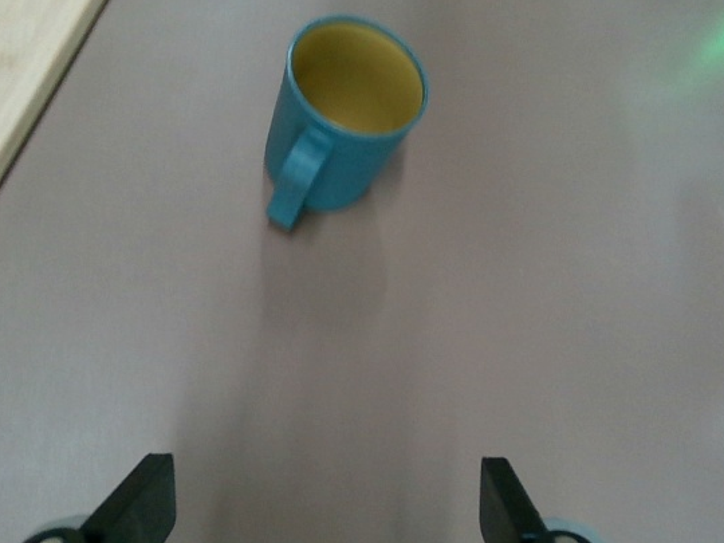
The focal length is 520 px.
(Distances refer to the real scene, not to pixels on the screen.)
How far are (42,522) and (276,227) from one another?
7.95 inches

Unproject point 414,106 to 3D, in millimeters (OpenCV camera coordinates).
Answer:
(31, -95, 300)

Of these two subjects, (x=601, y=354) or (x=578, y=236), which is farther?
(x=578, y=236)

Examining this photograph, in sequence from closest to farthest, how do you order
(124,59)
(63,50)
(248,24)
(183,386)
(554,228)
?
1. (183,386)
2. (63,50)
3. (124,59)
4. (248,24)
5. (554,228)

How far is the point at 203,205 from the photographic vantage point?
0.33 meters

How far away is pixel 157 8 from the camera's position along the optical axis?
36.9cm

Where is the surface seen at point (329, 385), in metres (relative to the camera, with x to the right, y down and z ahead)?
(-0.020, 0.069, 0.317)

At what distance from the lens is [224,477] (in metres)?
0.28

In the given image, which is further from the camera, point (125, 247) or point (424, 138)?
point (424, 138)

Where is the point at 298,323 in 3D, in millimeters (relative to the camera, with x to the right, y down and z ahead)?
(-40, 33, 324)

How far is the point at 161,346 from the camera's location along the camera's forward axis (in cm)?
29.3

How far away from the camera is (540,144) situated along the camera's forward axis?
45.3 centimetres

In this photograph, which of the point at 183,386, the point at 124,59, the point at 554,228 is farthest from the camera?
the point at 554,228

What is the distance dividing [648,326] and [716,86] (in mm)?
344

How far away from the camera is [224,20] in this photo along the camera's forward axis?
385 millimetres

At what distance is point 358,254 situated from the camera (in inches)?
13.97

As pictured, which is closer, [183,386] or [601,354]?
[183,386]

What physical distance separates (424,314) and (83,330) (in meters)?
0.21

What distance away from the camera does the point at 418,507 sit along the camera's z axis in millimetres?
310

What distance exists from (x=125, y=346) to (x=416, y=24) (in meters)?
0.35

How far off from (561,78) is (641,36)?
0.508 ft

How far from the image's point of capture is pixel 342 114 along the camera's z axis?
1.128 ft

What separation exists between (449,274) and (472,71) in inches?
7.83
